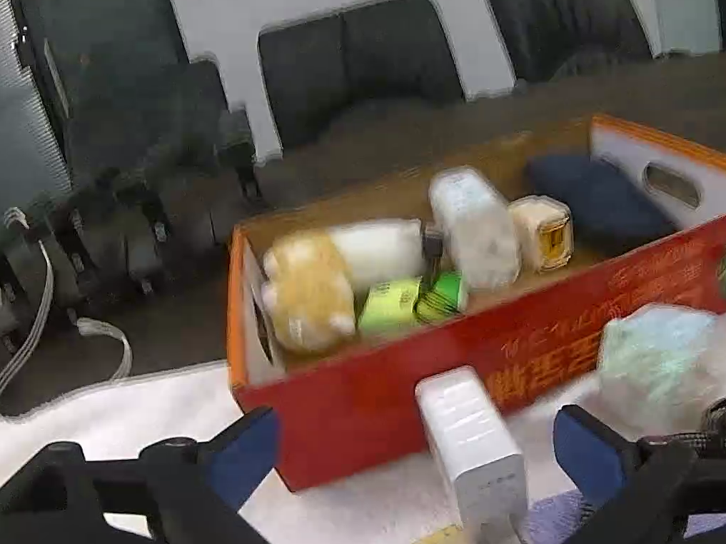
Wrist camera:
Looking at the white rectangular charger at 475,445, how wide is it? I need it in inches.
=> 1.2
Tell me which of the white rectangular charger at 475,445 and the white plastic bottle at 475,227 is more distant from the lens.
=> white plastic bottle
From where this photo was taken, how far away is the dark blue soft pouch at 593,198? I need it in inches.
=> 14.7
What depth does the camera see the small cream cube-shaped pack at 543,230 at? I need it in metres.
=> 0.362
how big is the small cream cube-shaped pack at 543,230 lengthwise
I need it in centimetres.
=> 5.7
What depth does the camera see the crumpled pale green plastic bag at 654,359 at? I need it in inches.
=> 8.3
